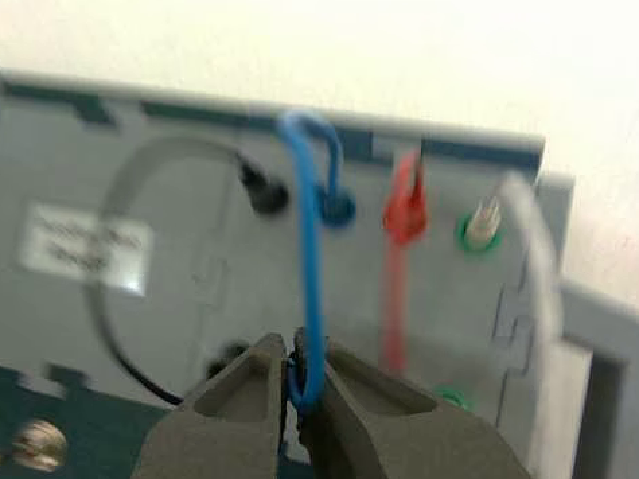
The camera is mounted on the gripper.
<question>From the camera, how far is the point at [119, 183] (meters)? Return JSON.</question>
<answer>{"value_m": 0.200}</answer>
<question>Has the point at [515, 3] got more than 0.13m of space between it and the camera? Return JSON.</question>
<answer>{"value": true}</answer>
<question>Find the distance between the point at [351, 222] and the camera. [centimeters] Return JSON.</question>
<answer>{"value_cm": 19.0}</answer>
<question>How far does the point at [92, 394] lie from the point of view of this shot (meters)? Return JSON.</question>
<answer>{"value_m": 0.192}</answer>
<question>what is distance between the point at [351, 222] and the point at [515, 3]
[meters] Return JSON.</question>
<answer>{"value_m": 0.159}</answer>
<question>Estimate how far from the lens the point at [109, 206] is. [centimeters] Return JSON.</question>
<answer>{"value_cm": 19.9}</answer>
